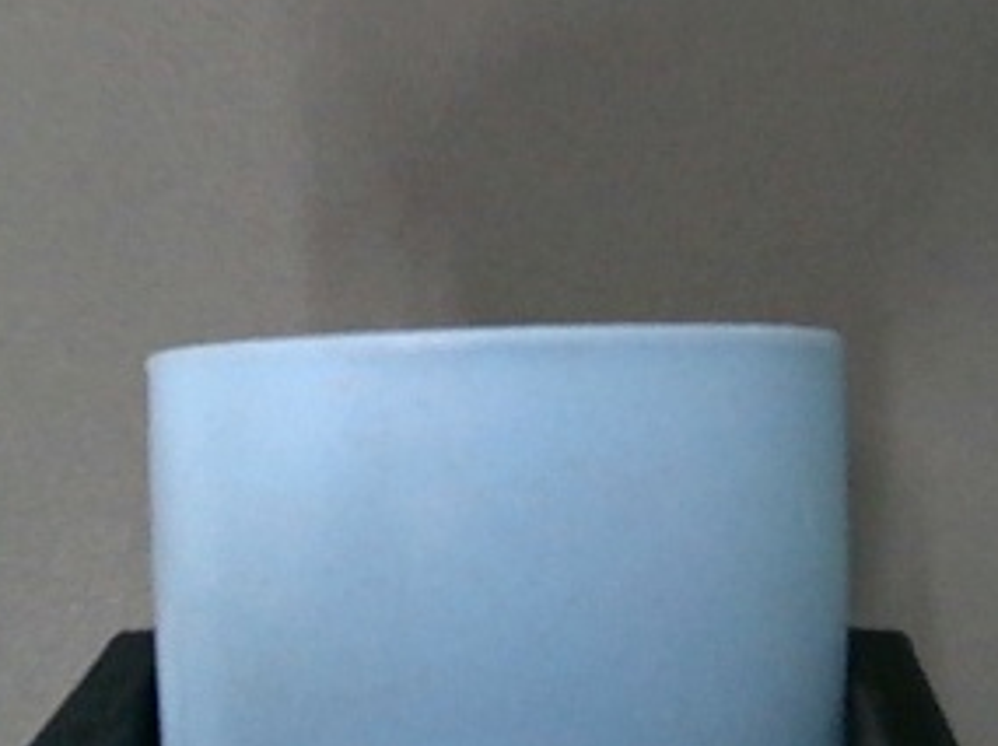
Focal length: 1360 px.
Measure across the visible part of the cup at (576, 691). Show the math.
Real span: about 6.6 cm
Edge pixels: (162, 691), (842, 691)
Apparent span = 842 - 162 = 680 px
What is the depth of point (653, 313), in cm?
23.3
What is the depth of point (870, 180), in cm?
23.4
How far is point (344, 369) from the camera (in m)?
0.116
